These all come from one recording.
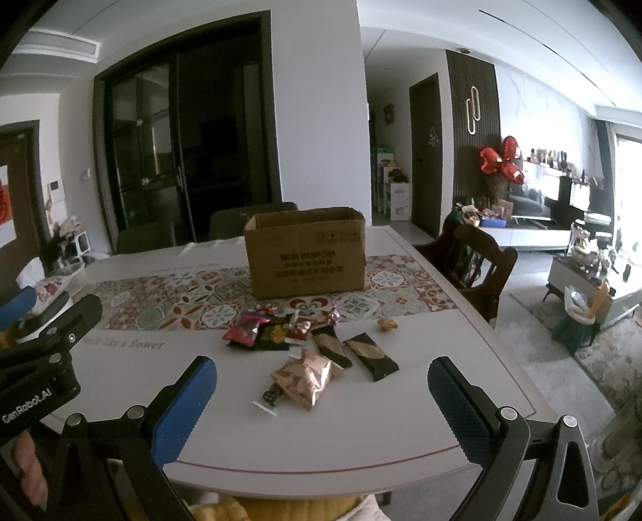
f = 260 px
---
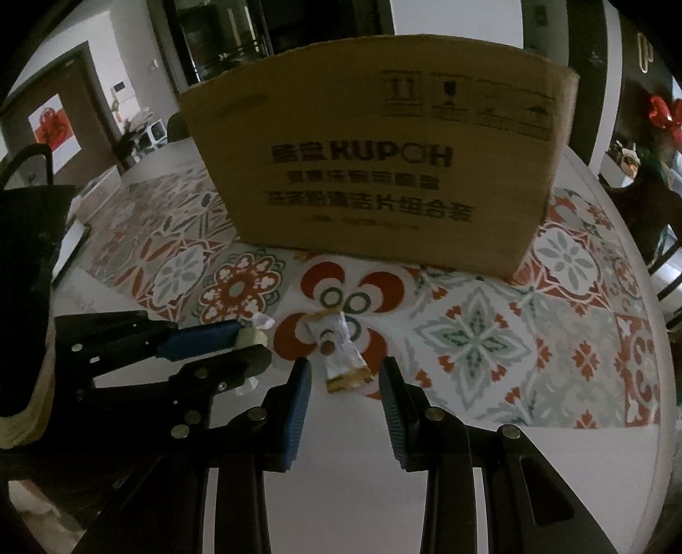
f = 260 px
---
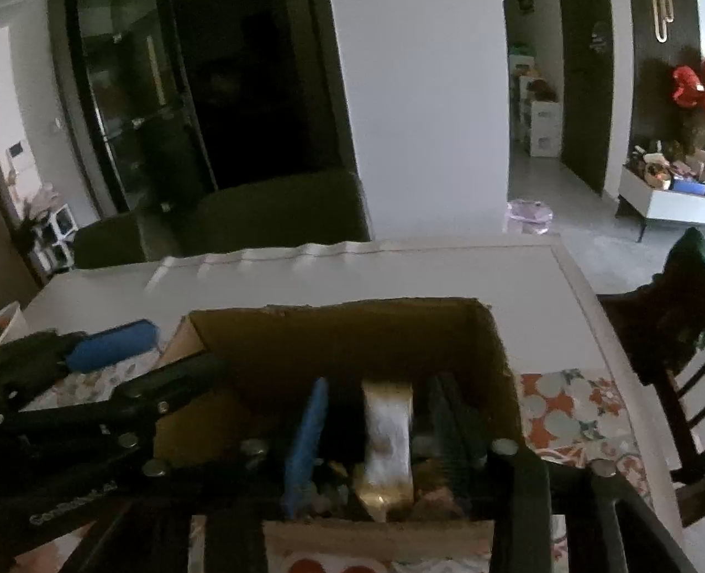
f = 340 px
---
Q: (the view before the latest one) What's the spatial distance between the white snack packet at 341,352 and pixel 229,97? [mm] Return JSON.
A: {"value_mm": 165}
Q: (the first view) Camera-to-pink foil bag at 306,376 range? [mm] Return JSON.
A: {"value_mm": 290}
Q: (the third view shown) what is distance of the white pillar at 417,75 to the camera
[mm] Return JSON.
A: {"value_mm": 1027}
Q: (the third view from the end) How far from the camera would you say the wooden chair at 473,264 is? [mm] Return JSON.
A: {"value_mm": 724}
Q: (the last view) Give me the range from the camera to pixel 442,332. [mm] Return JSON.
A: {"value_mm": 236}
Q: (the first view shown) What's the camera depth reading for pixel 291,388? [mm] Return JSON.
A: {"value_mm": 285}
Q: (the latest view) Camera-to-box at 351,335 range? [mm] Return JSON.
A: {"value_mm": 247}
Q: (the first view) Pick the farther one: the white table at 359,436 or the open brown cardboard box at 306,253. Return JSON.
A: {"value": "open brown cardboard box"}
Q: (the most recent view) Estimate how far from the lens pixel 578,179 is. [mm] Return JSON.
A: {"value_mm": 2410}
